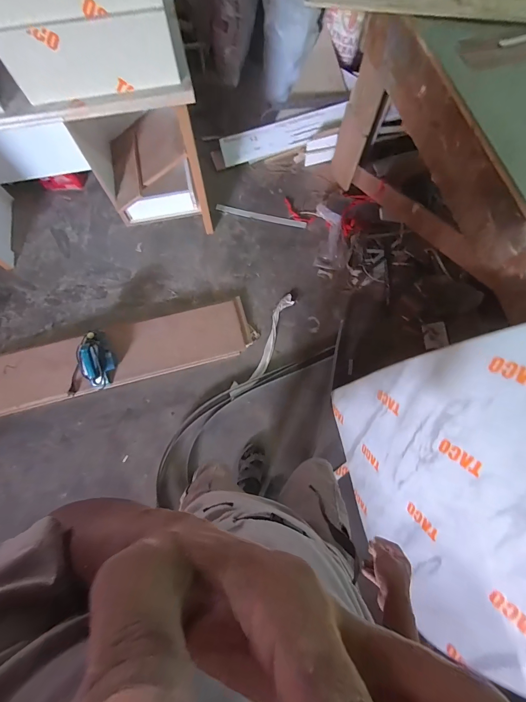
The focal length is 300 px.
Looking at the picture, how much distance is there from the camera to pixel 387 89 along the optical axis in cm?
132.0

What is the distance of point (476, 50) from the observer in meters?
1.02

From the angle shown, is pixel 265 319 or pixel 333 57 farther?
pixel 333 57

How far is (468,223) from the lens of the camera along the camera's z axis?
3.480 ft

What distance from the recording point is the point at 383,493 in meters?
1.15

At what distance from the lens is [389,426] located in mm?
1068

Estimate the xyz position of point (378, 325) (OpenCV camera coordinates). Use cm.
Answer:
(64.0, -14.0, 164.4)

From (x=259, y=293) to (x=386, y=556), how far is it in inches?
52.72

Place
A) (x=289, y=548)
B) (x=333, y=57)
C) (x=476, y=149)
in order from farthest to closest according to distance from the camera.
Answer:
(x=333, y=57), (x=476, y=149), (x=289, y=548)

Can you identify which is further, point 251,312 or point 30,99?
point 251,312

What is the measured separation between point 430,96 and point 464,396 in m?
1.07

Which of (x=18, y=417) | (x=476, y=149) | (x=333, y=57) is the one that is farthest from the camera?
(x=333, y=57)

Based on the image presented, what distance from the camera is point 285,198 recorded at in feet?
6.19

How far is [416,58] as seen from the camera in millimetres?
1090

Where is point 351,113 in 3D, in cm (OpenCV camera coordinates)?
(48.9, -131.7, 164.7)

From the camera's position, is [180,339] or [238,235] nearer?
[180,339]

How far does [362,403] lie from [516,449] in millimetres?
515

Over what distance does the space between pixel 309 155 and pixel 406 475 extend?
1.93 meters

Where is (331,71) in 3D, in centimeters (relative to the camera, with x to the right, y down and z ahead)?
(42.0, -171.1, 181.7)

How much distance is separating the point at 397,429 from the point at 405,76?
1.36 metres

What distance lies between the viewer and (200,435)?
1.42m

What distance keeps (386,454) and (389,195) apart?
1.21 meters

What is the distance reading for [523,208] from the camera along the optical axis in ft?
2.77
